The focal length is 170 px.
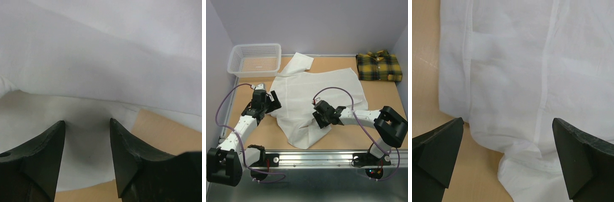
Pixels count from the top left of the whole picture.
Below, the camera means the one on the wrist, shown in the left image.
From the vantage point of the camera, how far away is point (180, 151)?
0.167m

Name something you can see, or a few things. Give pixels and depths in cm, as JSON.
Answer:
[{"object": "folded sleeve", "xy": [83, 143], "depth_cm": 15.6}]

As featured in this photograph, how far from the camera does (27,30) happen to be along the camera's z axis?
11.6cm

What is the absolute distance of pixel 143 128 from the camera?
0.156 metres

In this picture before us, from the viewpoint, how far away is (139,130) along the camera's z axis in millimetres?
157

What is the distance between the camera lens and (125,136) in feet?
0.332

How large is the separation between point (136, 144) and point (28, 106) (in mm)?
97

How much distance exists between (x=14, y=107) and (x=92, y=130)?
71 mm

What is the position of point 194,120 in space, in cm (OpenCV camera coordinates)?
(8.3, 1.7, 15.1)

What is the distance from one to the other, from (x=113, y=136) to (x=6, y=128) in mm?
92

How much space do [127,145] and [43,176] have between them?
0.047 metres

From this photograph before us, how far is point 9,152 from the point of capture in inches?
3.01

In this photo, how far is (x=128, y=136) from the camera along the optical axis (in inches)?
3.96

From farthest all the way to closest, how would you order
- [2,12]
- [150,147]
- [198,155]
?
[2,12], [150,147], [198,155]

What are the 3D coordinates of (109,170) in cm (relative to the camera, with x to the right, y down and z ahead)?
(0.8, 7.1, 16.8)

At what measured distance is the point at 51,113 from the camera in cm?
14.1

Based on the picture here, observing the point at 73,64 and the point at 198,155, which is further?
the point at 73,64

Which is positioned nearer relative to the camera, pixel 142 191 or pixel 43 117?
pixel 142 191
